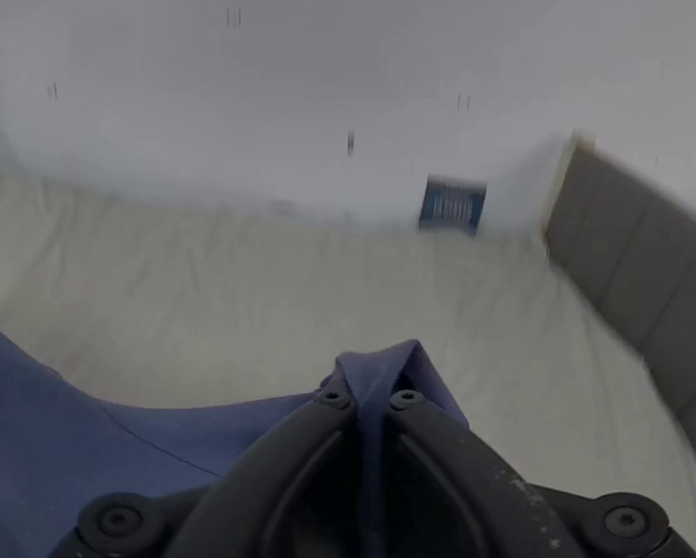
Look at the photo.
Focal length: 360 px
Nearer to camera: the point at (642, 346), or the point at (271, 213)?
=> point at (642, 346)
The point at (94, 110) is how far from the camera? (in centimeters) Roughly is fine. Leave out the unit.
=> 78
what depth is the point at (673, 212) at
(in centimeters) Roughly is fine. Leave out the unit.
=> 44
